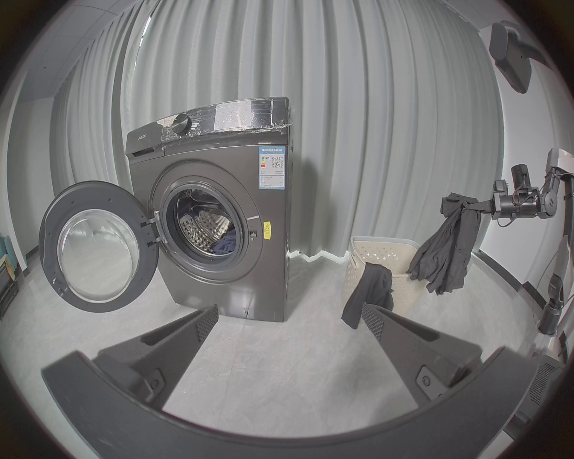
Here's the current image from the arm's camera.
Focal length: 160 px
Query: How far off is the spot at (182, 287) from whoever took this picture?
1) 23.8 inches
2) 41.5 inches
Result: 1
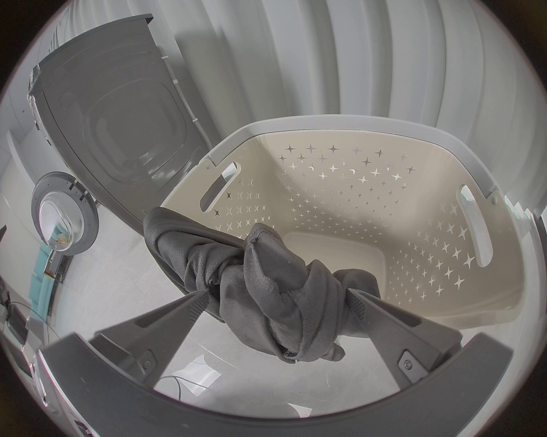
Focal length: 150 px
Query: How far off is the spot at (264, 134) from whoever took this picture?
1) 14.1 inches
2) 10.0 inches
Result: 2
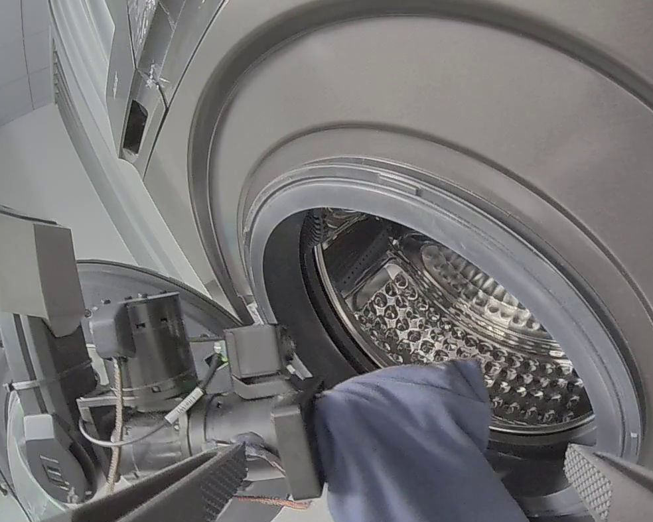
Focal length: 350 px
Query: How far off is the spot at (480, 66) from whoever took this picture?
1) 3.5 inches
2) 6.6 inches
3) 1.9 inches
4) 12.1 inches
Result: 1
